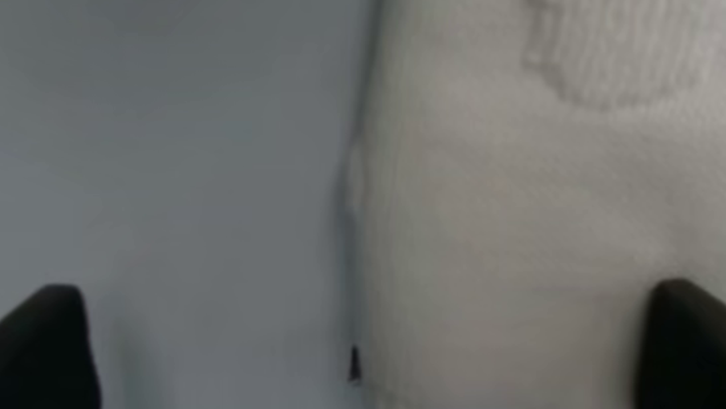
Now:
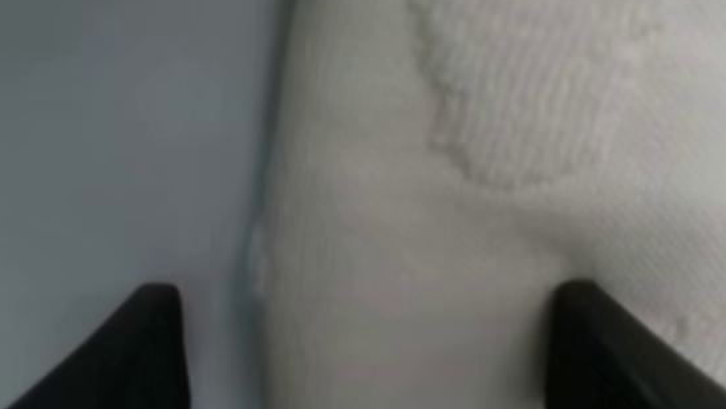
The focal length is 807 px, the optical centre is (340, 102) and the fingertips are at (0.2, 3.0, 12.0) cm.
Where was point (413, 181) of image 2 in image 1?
[506, 99]
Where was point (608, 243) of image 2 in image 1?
[709, 175]
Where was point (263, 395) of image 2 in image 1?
[353, 306]
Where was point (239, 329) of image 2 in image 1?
[334, 243]
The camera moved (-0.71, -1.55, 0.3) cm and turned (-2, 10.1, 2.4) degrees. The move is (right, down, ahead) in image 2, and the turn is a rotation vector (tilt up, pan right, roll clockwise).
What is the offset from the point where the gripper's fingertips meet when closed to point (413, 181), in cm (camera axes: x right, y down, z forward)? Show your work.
In image 1: (506, 99)
Lens distortion: small
With the camera's turn undone = (506, 99) rotated by (2, -10.1, -2.4) degrees = (361, 67)
Shift in y = 67 - 181 = -114 px
Pixels from centre = 67 - 102 = -35 px
Depth = (focal length * move down - pixels from centre * move ahead) / shift = (807 * (-1.55) - (-35) * 0.3) / (-114) = (-1250.85 - (-10.5)) / (-114) = -1240.35 / (-114) = 10.9 cm
Right of the camera = (x - centre x) * depth / focal length = (413 - 340) * 10.9 / 807 = 1.0 cm
Down from the camera = (y - centre y) * depth / focal length = (181 - 102) * 10.9 / 807 = 1.1 cm
From the fingertips = (right, down, depth) - fingertips = (1.0, 1.1, 10.9) - (0.2, 3.0, 12.0) = (0.8, -1.9, -1.1) cm
Between the fingers? no
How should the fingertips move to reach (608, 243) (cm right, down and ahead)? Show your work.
In image 1: (709, 175)
Lens distortion: small
With the camera's turn undone = (709, 175) rotated by (2, -10.1, -2.4) degrees = (550, 131)
Shift in y = 131 - 243 = -112 px
Pixels from centre = 131 - 102 = 29 px
Depth = (focal length * move down - pixels from centre * move ahead) / shift = (807 * (-1.55) - 29 * 0.3) / (-112) = (-1250.85 - 8.7) / (-112) = -1259.55 / (-112) = 11.2 cm
Right of the camera = (x - centre x) * depth / focal length = (608 - 340) * 11.2 / 807 = 3.7 cm
Down from the camera = (y - centre y) * depth / focal length = (243 - 102) * 11.2 / 807 = 2.0 cm
From the fingertips = (right, down, depth) - fingertips = (3.7, 2.0, 11.2) - (0.2, 3.0, 12.0) = (3.5, -1.0, -0.8) cm
Between the fingers? maybe
